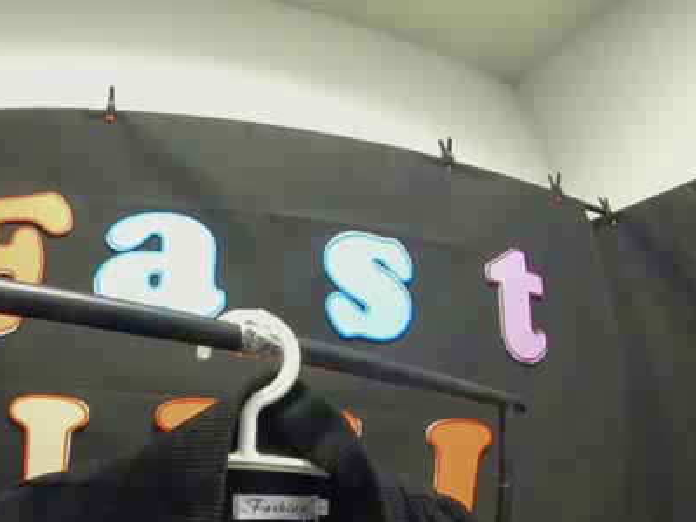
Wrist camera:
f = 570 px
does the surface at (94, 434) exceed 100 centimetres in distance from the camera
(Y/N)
N
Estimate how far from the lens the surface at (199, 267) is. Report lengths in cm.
102.7 centimetres
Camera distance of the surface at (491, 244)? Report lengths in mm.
1406 millimetres
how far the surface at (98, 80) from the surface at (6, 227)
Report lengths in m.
0.554 metres
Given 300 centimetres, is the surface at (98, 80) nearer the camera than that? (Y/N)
Y
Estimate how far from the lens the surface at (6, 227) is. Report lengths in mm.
918 millimetres
